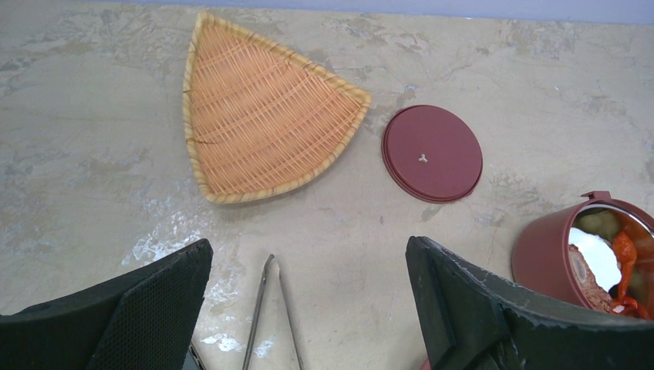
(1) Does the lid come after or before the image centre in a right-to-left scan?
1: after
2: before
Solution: 2
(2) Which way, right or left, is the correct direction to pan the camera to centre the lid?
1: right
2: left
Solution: 1
